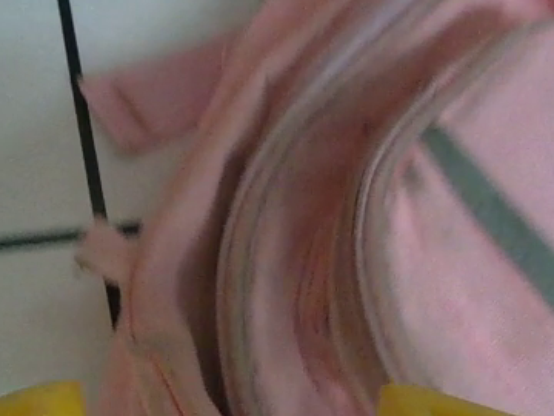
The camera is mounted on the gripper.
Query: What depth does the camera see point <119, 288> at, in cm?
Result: 15.8 cm
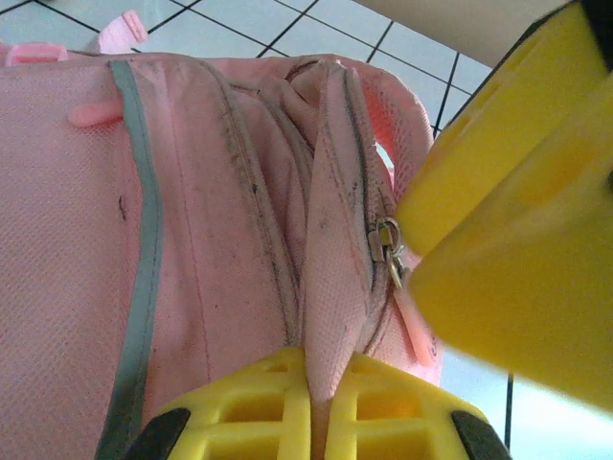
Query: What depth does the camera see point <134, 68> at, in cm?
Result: 18.6 cm
